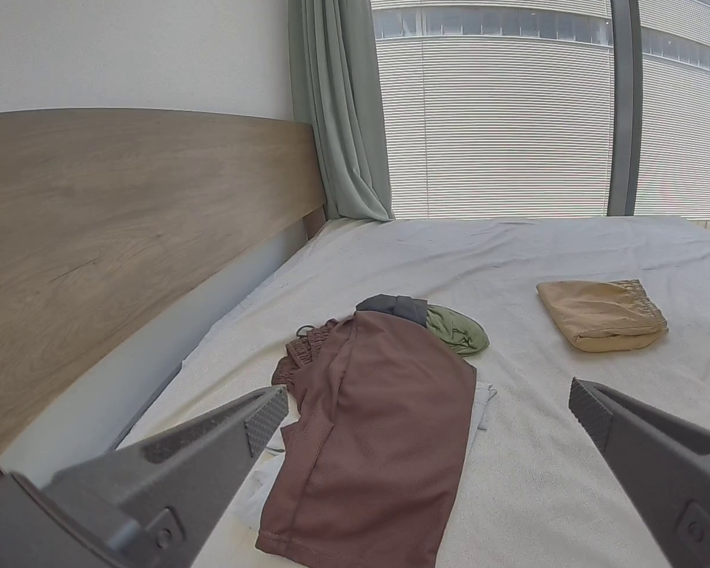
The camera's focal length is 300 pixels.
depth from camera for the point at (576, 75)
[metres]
1.019

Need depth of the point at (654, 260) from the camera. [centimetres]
67.7

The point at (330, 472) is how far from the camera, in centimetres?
32.3

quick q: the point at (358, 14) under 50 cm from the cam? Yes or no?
no

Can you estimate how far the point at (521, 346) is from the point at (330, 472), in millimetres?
396

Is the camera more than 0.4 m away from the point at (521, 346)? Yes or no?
yes

